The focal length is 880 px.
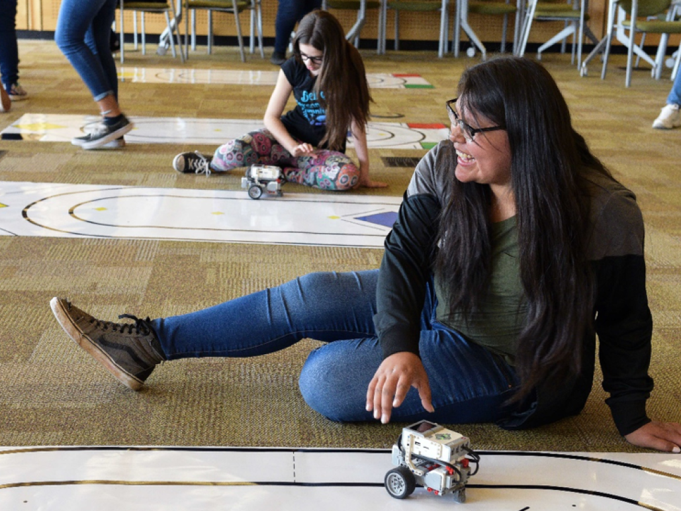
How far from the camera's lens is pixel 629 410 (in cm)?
163

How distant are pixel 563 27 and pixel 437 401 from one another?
8909mm

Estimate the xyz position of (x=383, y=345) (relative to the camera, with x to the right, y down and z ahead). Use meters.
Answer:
(0.07, 0.15, 1.45)

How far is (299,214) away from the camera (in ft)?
10.3

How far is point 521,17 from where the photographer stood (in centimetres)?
923

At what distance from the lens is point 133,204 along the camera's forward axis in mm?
3148

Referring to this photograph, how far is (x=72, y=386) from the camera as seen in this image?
1.81m

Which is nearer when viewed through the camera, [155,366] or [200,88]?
[155,366]

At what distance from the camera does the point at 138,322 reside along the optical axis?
174 cm

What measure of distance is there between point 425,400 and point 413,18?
28.4 ft

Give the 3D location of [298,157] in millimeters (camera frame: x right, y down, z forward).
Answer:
(-166, -389, 3480)

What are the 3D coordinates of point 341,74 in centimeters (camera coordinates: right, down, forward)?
(0, -64, 309)

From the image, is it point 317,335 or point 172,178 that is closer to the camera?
point 317,335

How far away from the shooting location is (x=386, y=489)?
1.49m

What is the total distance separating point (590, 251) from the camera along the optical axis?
4.78 feet

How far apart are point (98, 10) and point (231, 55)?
15.0 feet

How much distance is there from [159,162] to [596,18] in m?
7.22

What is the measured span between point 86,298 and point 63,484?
86 centimetres

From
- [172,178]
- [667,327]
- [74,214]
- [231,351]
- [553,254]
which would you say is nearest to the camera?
[553,254]

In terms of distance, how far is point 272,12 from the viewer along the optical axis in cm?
927

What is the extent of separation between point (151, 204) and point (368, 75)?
4.31 metres

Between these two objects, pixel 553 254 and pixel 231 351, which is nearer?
pixel 553 254

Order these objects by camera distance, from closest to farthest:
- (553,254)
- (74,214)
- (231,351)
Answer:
(553,254) → (231,351) → (74,214)
